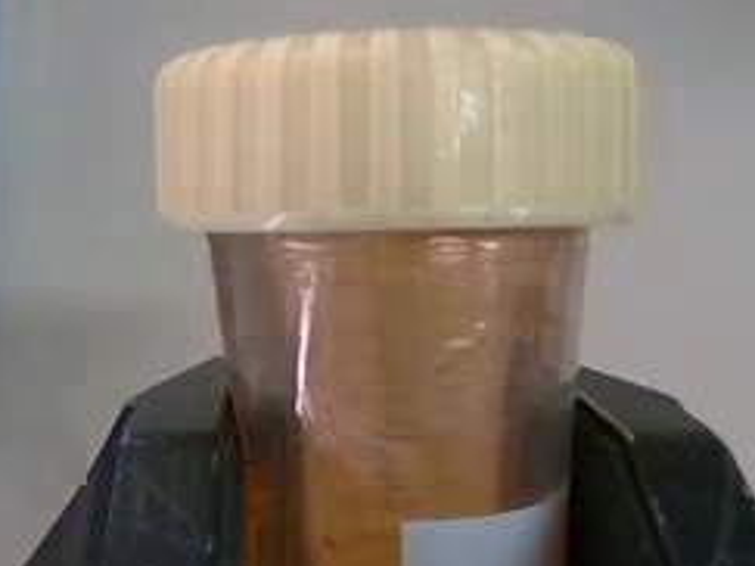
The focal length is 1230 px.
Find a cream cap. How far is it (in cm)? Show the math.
Pixel: (365, 132)
Edges: (158, 134), (634, 126)
Span in pixels = sqrt((634 - 158)^2 + (134 - 126)^2) = 476 px
True span: about 3.1 cm
Distance = focal length * true span / span in pixels = 1230 * 3.1 / 476 = 8.0 cm
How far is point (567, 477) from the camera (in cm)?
8.2
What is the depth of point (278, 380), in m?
0.080
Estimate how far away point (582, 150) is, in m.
0.076
